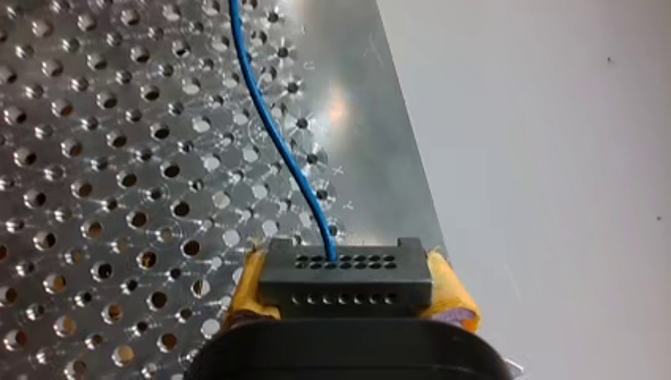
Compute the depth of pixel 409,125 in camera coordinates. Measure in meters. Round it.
Maybe 0.27 m.
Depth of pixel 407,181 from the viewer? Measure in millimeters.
About 265 mm from the camera.
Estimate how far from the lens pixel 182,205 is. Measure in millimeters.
Somewhere near 237 mm.
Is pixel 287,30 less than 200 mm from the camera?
No
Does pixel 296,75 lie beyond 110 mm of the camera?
Yes
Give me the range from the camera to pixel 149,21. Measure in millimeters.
Depth: 242 mm.
